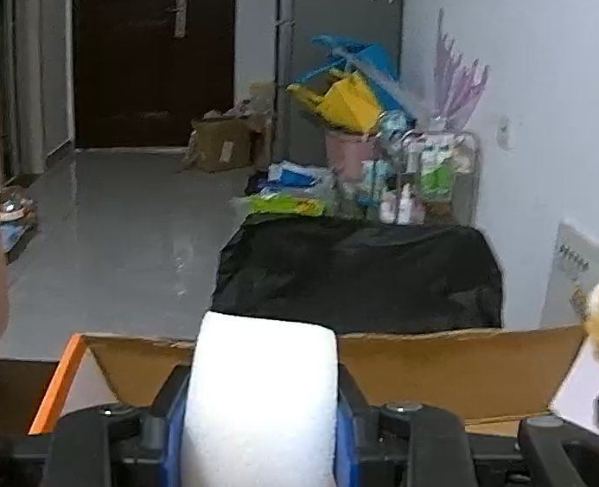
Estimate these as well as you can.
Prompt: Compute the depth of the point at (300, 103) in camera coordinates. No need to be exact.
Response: 2.7 metres.

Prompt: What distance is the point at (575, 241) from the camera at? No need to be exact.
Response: 1.3 metres.

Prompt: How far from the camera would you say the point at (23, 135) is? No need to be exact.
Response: 3.5 metres.

